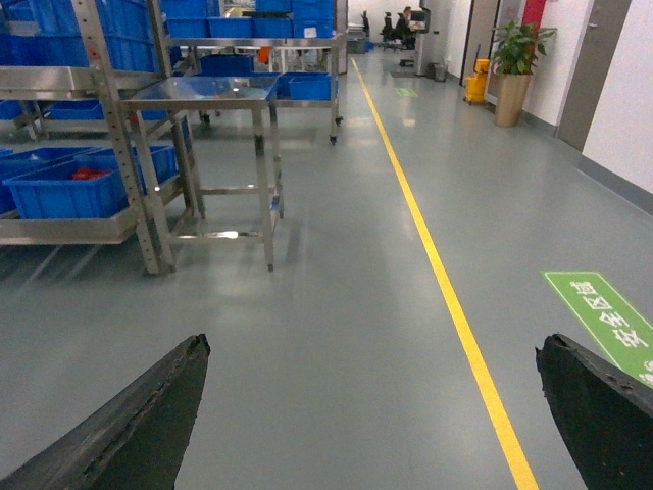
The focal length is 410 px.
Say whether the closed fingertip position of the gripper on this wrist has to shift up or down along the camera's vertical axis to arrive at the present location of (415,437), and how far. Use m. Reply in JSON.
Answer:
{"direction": "down", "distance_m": 0.511}

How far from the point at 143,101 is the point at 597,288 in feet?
6.753

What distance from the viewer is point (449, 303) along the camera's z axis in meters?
1.739

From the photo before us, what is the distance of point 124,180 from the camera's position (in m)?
1.639

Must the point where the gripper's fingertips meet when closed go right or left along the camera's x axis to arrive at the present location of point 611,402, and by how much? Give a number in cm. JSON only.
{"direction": "right", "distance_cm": 4.4}

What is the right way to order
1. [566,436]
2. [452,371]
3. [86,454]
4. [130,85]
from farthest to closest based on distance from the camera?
[130,85], [452,371], [566,436], [86,454]

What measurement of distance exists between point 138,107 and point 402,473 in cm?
151.1

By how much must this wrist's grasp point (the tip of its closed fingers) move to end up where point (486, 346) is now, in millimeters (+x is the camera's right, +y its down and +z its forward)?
(555, 320, 1413)

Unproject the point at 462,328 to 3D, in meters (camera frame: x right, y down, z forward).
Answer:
(0.505, 0.292, 1.606)

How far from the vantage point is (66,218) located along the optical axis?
1605 millimetres

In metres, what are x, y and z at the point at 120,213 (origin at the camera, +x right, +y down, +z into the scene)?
(-0.857, -0.161, 1.649)

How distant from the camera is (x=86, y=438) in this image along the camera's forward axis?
0.066 m

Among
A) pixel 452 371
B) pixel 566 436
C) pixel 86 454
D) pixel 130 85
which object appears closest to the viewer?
pixel 86 454

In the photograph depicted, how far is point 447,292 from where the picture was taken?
1806mm

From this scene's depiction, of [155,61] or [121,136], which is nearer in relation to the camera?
[121,136]

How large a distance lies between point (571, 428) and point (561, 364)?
0.044ft

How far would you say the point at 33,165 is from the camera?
195.8 centimetres

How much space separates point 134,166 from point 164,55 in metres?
0.720

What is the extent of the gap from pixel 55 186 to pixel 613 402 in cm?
185.9

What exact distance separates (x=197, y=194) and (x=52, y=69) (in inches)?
42.44

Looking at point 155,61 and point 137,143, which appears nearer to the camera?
point 137,143

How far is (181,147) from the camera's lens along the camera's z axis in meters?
2.189

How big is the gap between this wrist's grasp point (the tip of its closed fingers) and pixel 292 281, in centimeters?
179.2

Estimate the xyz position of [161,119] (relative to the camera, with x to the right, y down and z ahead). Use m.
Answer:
(-0.780, -0.609, 1.857)

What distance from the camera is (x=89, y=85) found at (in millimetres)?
1416

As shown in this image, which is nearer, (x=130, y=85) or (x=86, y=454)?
(x=86, y=454)

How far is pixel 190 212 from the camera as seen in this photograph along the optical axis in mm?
2382
